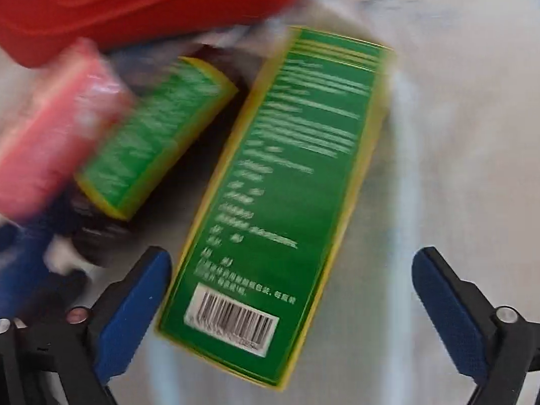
the green box at column 284, row 200 grasp width ... 53 millimetres
the bottle at column 153, row 129 depth ... 134 millimetres
the green box at column 284, row 200 camera range ... 111 millimetres
